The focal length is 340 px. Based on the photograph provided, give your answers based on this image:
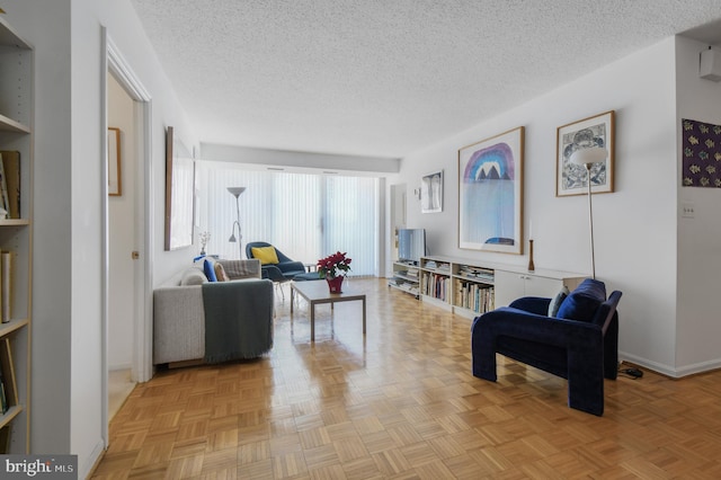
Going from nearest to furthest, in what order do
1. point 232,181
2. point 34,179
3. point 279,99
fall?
point 34,179
point 279,99
point 232,181

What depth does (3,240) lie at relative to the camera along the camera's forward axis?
4.45 ft

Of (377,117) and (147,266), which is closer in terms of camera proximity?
(147,266)

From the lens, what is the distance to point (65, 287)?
1.41m

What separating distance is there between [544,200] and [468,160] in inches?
57.3

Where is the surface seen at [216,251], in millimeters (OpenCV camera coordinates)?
(-2911, 240, 6793)

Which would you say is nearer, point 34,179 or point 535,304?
point 34,179

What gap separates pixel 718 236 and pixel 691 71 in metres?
1.33

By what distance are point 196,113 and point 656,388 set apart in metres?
5.36

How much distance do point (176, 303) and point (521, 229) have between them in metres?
3.65

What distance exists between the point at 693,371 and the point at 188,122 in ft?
19.3

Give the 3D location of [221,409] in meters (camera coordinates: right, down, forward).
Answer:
(-0.89, 1.08, 2.14)

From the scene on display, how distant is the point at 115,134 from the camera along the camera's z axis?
106 inches

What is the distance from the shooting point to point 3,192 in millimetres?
1316

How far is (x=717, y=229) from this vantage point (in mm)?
2727

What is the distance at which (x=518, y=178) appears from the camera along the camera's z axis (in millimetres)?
3932

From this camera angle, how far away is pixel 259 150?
6.10 meters

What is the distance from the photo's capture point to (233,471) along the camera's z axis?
62.2 inches

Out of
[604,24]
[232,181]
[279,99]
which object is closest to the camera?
[604,24]

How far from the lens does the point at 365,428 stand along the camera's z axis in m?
1.92

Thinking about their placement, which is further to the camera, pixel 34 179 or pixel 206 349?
pixel 206 349

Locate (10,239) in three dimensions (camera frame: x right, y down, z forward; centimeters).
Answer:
(-142, 0, 136)

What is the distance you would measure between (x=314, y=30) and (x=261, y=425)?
106 inches
